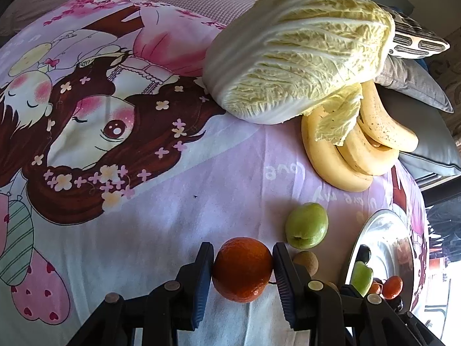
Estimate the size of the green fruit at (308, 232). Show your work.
Actual size ≈ 3.7 cm
Edge pixels: (301, 205), (312, 247)
Size in the image = √((312 − 301)² + (247 − 205)²) = 43 px
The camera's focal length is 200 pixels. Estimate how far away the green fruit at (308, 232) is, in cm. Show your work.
Depth = focal length × actual size ÷ size in the image = 200 × 3.7 ÷ 43 = 17.2 cm
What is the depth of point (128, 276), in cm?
11.6
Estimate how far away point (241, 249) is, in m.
0.11
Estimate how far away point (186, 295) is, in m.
0.07
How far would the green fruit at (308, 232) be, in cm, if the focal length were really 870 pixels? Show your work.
Depth = focal length × actual size ÷ size in the image = 870 × 3.7 ÷ 43 = 74.9 cm
